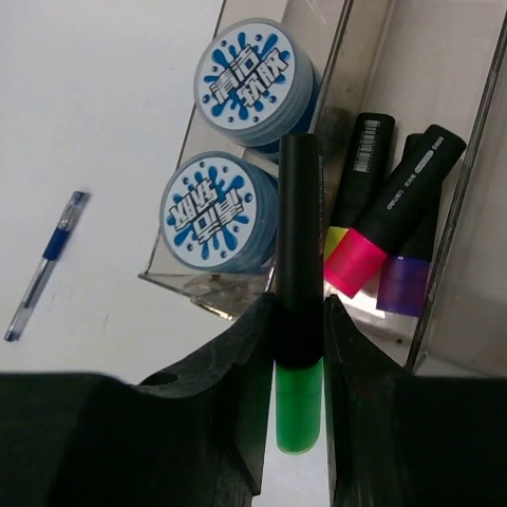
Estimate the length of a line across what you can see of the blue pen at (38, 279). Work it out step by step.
Actual span ≈ 15.0 cm
Edges: (8, 340), (82, 192)
Span in the image = √((82 - 8)² + (340 - 192)²) = 165 px
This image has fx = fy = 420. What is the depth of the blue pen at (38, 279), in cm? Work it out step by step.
Depth = focal length · actual span / span in the image = 420 · 15.0 / 165 = 38.2 cm
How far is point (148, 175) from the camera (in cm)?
32.8
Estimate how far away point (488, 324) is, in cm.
23.2
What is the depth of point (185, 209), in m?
0.223
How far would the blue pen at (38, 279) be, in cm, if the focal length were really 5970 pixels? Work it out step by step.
Depth = focal length · actual span / span in the image = 5970 · 15.0 / 165 = 542.7 cm
